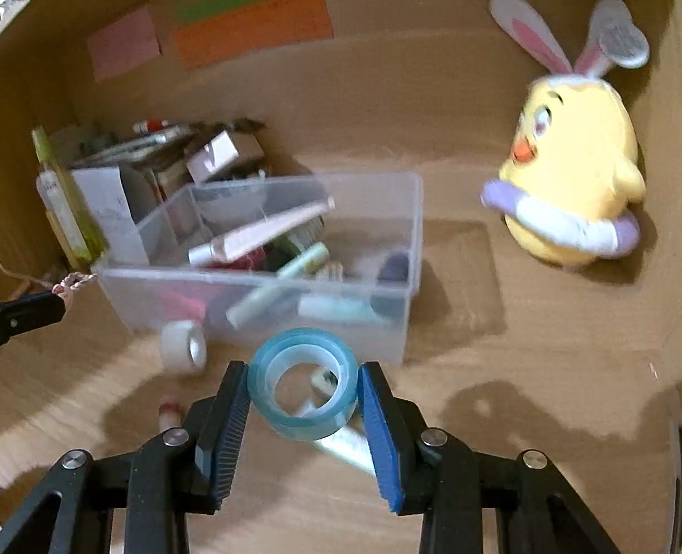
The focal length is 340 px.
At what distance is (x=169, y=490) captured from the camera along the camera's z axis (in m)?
0.055

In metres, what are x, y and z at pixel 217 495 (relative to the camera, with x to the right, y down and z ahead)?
(-0.026, 0.049, 0.062)

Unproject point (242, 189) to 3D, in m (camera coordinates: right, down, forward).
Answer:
(-0.101, -0.093, 0.344)

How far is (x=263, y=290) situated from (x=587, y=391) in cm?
23.3

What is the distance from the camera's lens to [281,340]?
124 millimetres

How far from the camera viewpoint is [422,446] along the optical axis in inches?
2.93

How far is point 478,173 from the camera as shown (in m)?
0.387

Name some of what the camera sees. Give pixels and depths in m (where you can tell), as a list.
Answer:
- white tape roll [183, 348]: 0.220 m
- yellow plush chick [571, 168]: 0.219 m
- bracelet [76, 285]
- light blue tape roll [263, 369]: 0.117 m
- clear plastic box [252, 297]

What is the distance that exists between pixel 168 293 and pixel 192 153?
0.720ft

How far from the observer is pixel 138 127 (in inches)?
16.63

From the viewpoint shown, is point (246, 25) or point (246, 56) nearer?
point (246, 25)

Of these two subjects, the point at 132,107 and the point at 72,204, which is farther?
the point at 132,107

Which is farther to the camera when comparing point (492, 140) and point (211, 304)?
point (492, 140)

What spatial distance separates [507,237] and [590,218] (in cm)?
12.4

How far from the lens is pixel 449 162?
1.276 ft

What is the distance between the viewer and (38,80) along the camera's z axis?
33.0 centimetres

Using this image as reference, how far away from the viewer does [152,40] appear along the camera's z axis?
0.344 meters

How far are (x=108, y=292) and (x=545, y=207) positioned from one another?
366 mm
